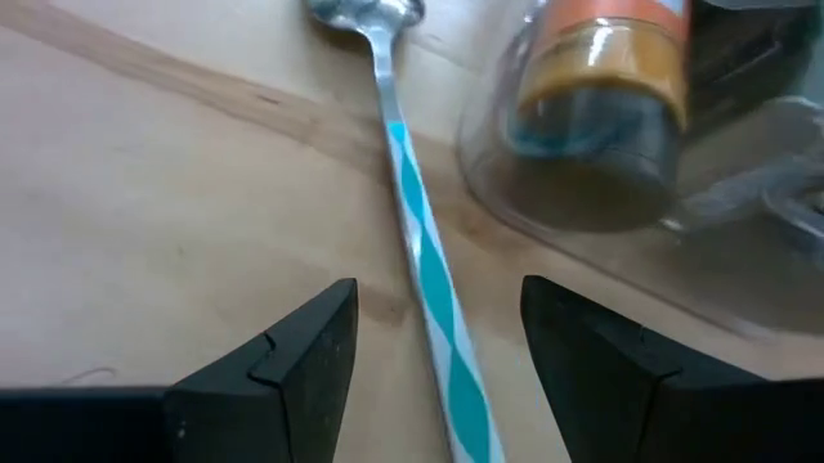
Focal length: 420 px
Input: Please find the distance between the teal-striped spoon @ (419, 242) and the gripper's fingertips.
Output: The straight-line distance between the gripper tips and the teal-striped spoon @ (419, 242) is 0.02 m.
